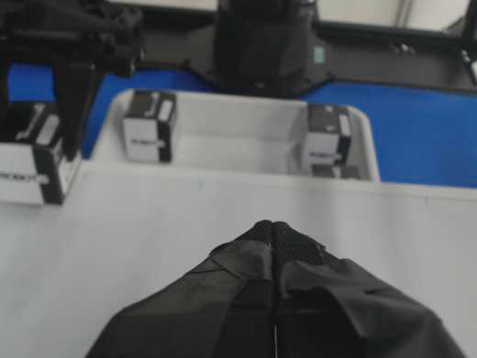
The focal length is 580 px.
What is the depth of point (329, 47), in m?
0.810
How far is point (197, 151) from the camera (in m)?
0.641
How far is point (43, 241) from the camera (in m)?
0.436
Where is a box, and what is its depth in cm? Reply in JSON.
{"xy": [149, 123], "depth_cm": 58.7}
